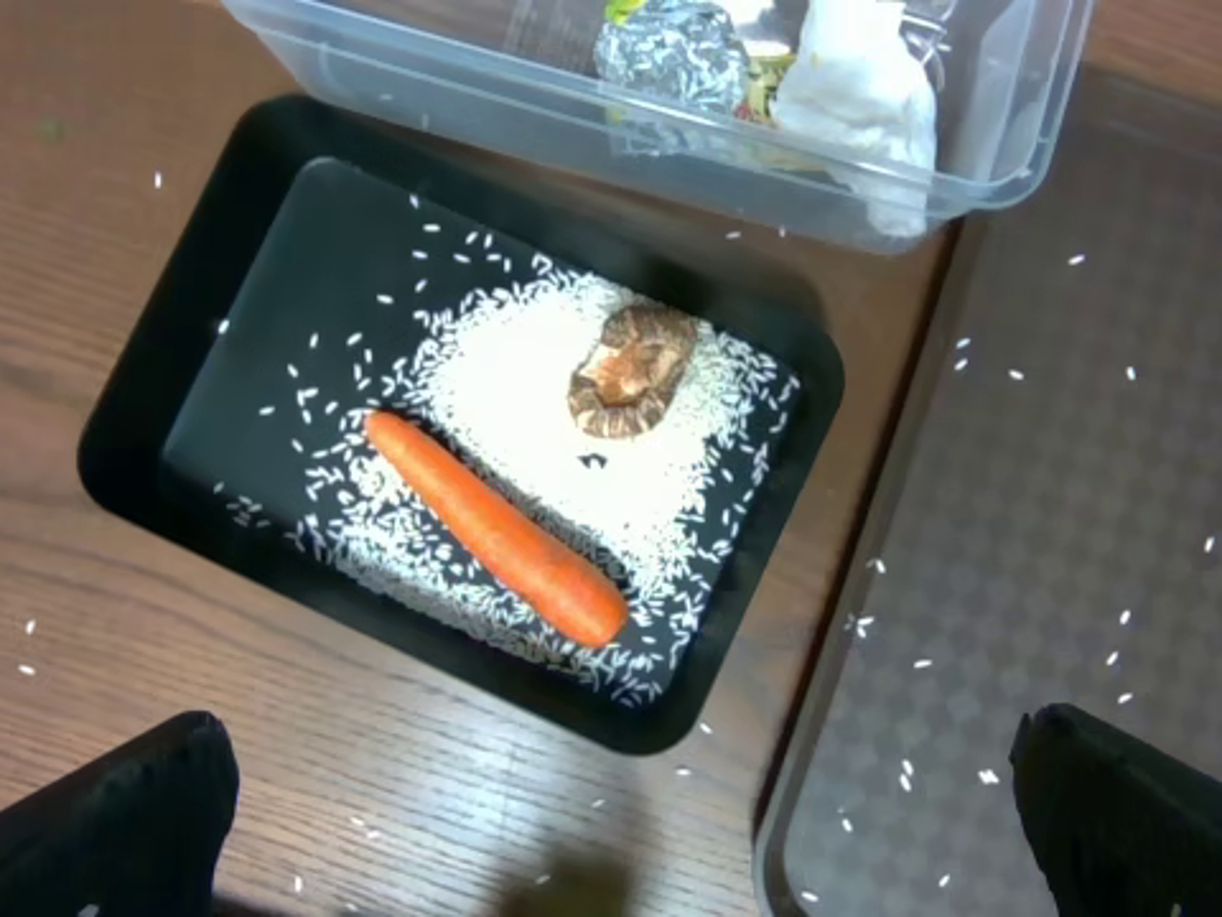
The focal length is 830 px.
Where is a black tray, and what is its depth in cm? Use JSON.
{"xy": [296, 131], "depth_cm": 36.4}
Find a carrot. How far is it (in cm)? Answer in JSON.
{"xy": [538, 569], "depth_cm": 33.8}
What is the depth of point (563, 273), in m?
0.369
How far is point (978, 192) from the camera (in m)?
0.278
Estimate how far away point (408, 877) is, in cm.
35.5
